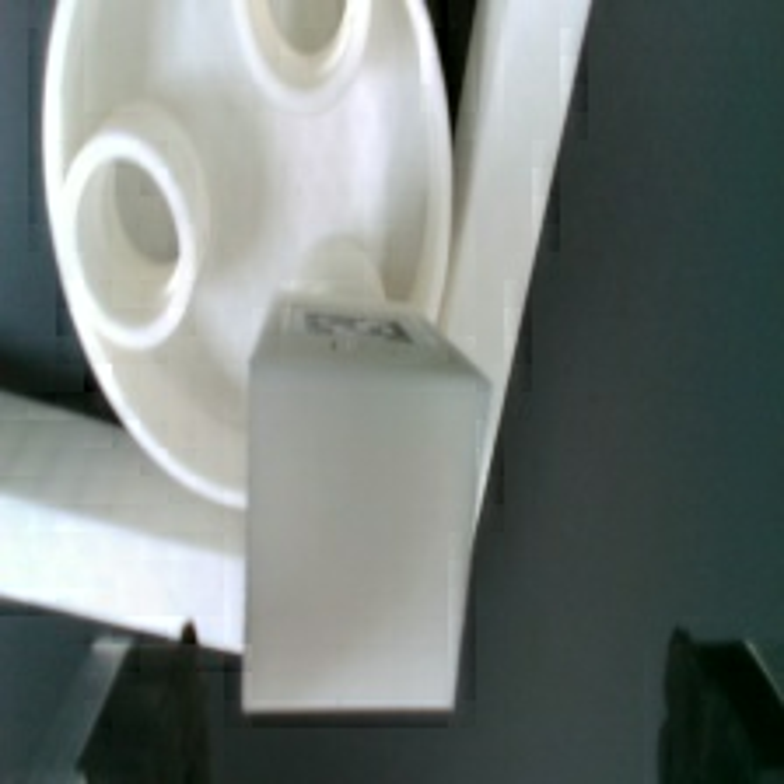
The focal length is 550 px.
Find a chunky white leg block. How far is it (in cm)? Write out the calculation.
Pixel: (369, 425)
Opposite edges: (251, 503), (474, 518)
Size in pixels = √((474 - 251)² + (518 - 503)²) = 224 px
True size ≈ 3.5 cm
Distance = focal length × true size / size in pixels = 550 × 3.5 / 224 = 8.6 cm
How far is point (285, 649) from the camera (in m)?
0.091
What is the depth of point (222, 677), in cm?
21.7
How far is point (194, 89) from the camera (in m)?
0.158
